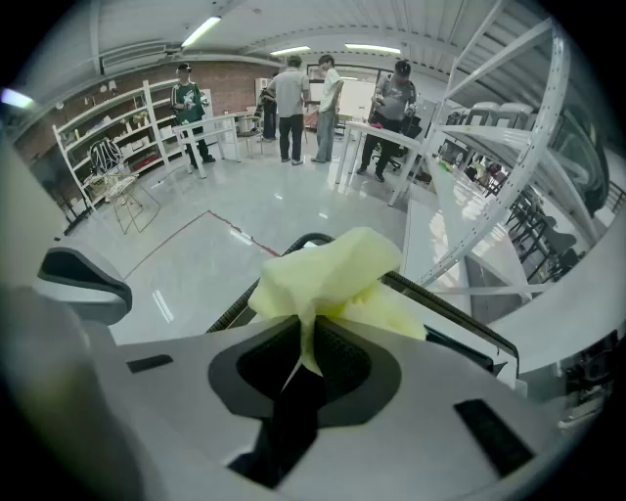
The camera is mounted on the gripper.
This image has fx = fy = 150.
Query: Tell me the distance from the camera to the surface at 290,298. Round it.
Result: about 0.1m
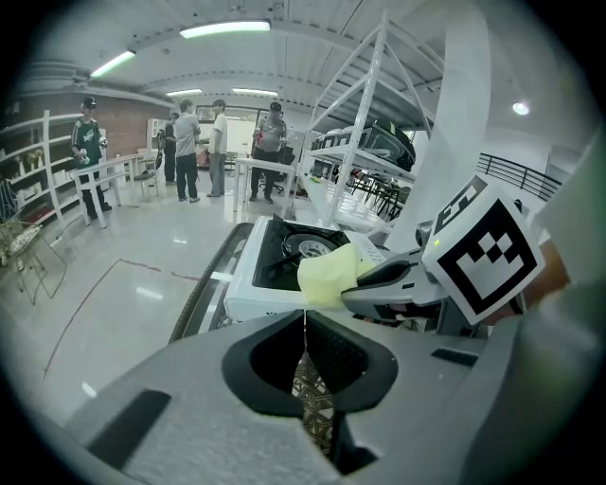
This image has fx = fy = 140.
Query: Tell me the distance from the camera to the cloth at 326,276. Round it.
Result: about 0.2m
